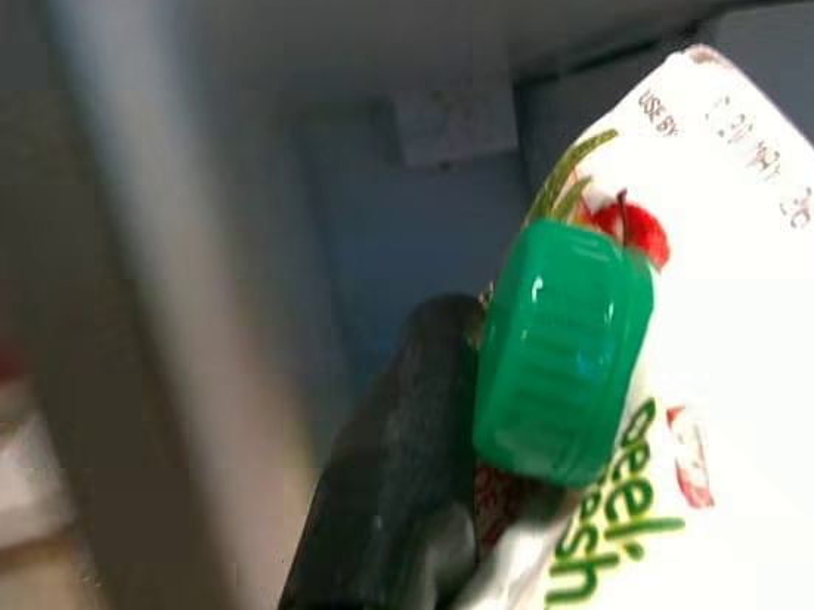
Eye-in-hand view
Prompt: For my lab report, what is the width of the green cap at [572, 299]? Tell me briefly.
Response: Somewhere near 17 millimetres.

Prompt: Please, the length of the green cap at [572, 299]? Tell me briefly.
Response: My estimate is 27 millimetres.

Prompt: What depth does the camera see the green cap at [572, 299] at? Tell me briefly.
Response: Close to 63 millimetres.

